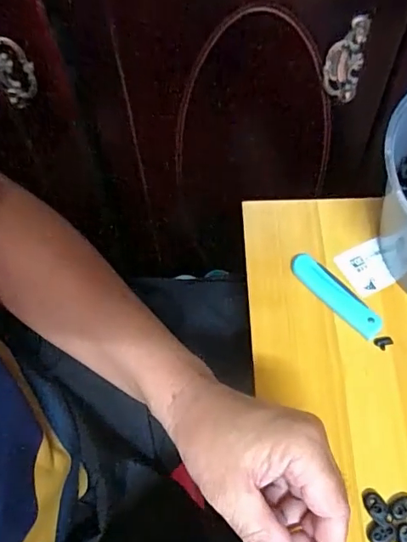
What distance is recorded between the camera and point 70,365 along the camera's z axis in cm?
45.0

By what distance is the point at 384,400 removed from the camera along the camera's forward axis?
15.41 inches

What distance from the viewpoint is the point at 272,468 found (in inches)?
10.04

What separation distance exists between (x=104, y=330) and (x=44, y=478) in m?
0.137

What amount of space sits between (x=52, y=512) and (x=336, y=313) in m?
0.292

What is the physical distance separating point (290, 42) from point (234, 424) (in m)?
0.426

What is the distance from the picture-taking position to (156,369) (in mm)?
304

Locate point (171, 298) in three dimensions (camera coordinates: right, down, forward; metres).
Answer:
(-0.033, 0.037, 0.518)

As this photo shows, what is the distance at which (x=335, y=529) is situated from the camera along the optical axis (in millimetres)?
243

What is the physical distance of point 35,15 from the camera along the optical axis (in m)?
0.498

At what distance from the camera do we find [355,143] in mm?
646

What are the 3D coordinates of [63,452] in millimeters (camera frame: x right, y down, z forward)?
(-116, 154, 386)

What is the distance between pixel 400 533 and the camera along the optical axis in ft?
1.057

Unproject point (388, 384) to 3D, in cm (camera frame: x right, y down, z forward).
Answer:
(15.9, 10.1, 39.9)

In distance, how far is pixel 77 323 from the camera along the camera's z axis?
1.114 feet
